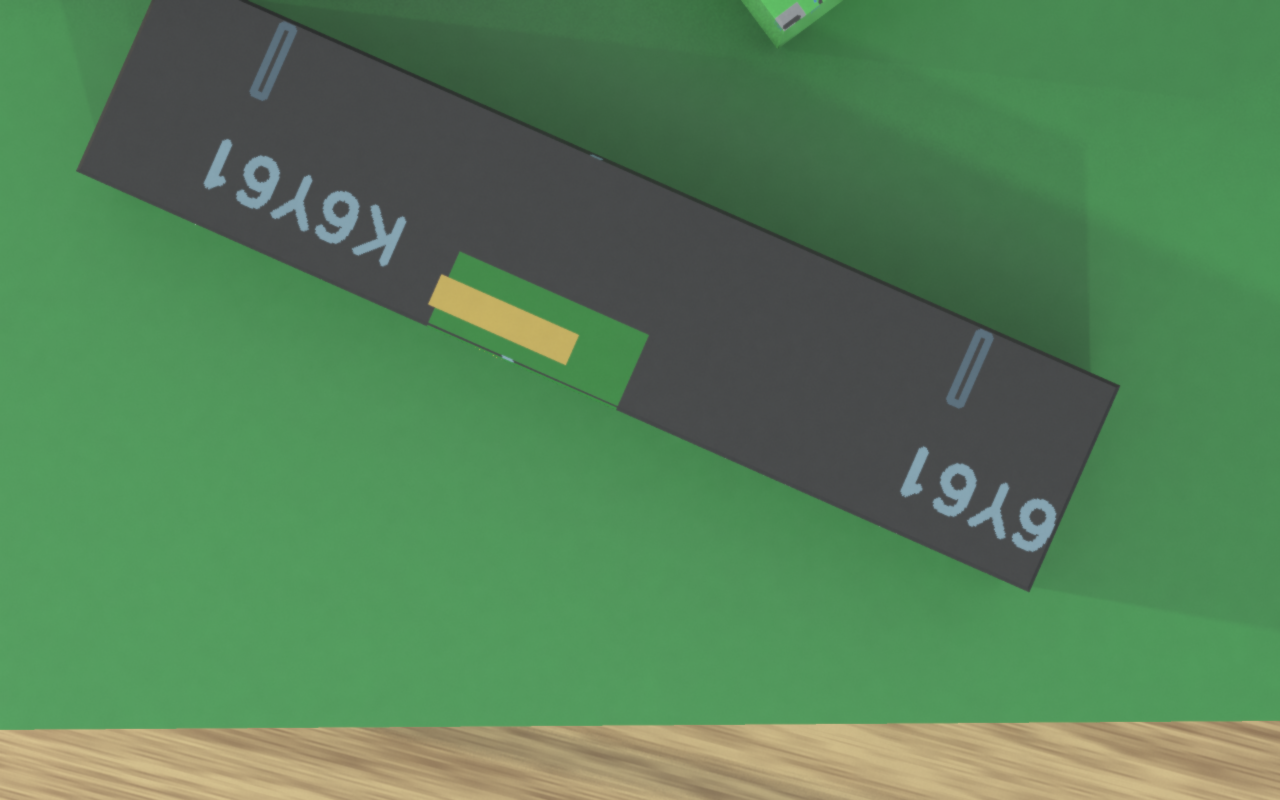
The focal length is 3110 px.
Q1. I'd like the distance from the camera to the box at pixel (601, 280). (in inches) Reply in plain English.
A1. I'd estimate 23.8 inches.

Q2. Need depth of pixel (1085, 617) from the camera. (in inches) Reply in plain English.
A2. 25.4 inches or so.

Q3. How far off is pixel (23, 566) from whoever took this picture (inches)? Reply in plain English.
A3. The depth is 25.4 inches.

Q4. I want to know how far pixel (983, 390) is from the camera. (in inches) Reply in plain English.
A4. 23.8 inches, roughly.

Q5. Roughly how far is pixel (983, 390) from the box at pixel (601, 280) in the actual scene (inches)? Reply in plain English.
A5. Best guess: 3.0 inches.

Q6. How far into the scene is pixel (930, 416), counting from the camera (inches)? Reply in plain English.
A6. It's 23.8 inches away.

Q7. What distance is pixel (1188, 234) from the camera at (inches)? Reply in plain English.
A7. Approximately 25.4 inches.

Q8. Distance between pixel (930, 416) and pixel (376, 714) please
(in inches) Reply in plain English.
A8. About 5.2 inches.

